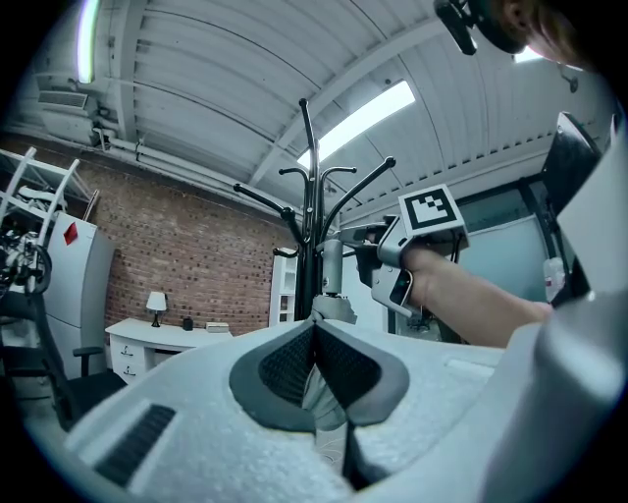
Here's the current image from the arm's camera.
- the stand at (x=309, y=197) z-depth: 0.35 m
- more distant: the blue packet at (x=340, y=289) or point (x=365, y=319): not in frame
